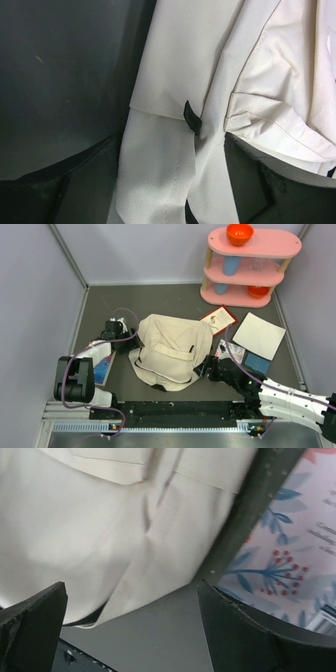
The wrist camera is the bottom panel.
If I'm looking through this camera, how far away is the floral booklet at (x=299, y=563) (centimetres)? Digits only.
12.9
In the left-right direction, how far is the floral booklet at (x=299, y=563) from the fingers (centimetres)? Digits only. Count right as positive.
9.0
